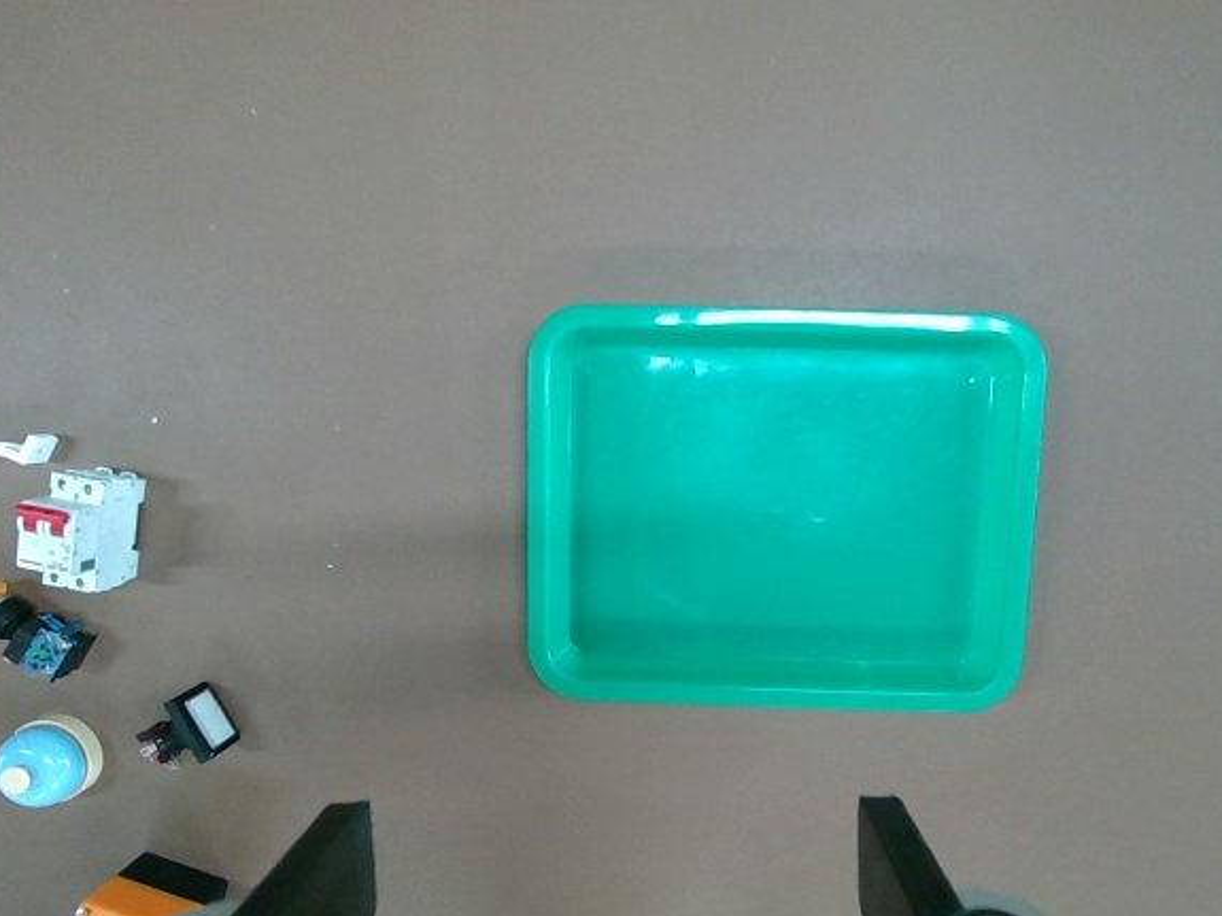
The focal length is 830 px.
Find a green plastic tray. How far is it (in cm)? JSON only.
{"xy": [781, 500], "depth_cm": 56.4}
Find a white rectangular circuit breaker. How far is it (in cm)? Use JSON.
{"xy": [77, 532], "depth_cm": 52.6}
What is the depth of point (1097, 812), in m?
0.585
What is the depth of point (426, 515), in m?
0.576
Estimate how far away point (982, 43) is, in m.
0.517
